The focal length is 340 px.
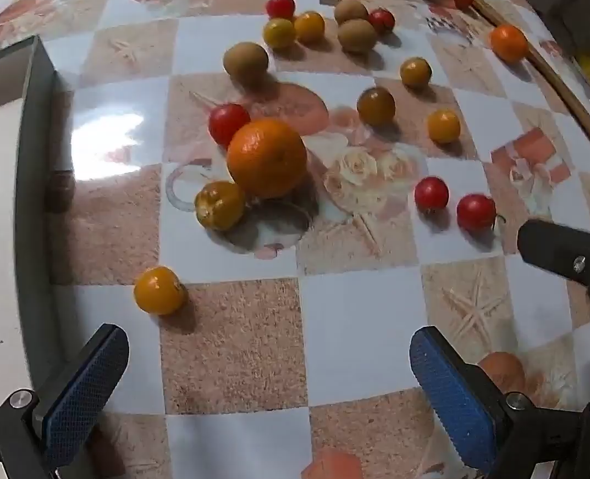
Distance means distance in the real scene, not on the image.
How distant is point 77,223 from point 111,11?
0.183m

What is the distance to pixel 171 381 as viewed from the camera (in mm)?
138

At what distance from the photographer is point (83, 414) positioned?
0.228ft

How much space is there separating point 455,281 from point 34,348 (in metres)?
0.210

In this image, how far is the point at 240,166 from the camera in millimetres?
143

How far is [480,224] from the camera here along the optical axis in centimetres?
17.1

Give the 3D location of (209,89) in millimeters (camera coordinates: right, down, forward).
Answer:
(-50, -89, 183)

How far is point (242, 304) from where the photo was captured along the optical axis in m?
0.153

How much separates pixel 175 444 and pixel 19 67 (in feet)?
0.820

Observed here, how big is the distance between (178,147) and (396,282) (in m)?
0.135

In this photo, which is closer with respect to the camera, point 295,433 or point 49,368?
point 49,368

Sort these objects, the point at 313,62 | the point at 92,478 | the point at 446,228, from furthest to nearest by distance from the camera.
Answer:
the point at 313,62
the point at 446,228
the point at 92,478

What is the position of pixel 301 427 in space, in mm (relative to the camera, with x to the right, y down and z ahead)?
(4, 87, 140)

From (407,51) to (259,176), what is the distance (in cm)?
17.4

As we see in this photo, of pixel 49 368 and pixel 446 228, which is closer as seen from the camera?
pixel 49 368

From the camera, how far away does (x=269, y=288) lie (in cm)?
15.7

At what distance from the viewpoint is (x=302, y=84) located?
19.4 centimetres

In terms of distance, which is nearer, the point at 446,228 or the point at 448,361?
the point at 448,361

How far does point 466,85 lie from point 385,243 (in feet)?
0.521

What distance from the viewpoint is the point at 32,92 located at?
0.445ft

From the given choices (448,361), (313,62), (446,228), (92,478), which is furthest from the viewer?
(313,62)

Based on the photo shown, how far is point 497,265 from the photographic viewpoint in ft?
0.593

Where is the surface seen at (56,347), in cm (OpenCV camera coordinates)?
(-11.1, 5.3, 12.5)
